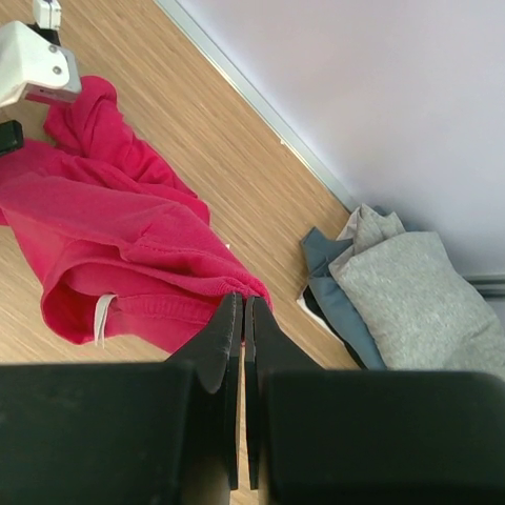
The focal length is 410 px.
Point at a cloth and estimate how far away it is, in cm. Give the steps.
Pixel: (429, 321)
Endpoints: (378, 345), (472, 288)
Size in the image = sqrt((472 - 378)^2 + (345 - 288)^2) = 110 px
Physical size: about 14.3 cm
Distance from the camera = focal length * physical size / size in the image = 410 * 14.3 / 110 = 53.3 cm
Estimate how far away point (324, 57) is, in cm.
49.4
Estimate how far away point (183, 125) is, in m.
0.537
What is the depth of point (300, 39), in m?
0.493
